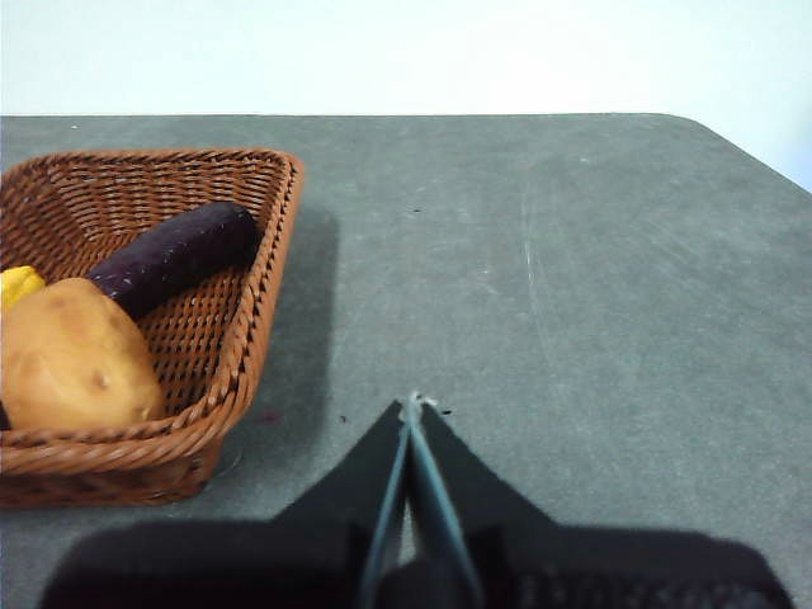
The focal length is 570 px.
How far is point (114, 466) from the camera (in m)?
0.189
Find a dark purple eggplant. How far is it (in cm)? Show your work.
Location: (212, 237)
Edge pixels: (158, 225), (188, 286)
Apparent span = sqrt((188 - 158)**2 + (286 - 225)**2) = 68 px
Real span ~ 4.1 cm
Distance from the camera = focal length * real span / apparent span = 570 * 4.1 / 68 = 34.4 cm
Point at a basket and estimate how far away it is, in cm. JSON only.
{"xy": [74, 206], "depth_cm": 39.9}
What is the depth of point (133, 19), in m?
0.624
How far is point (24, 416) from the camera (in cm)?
21.8
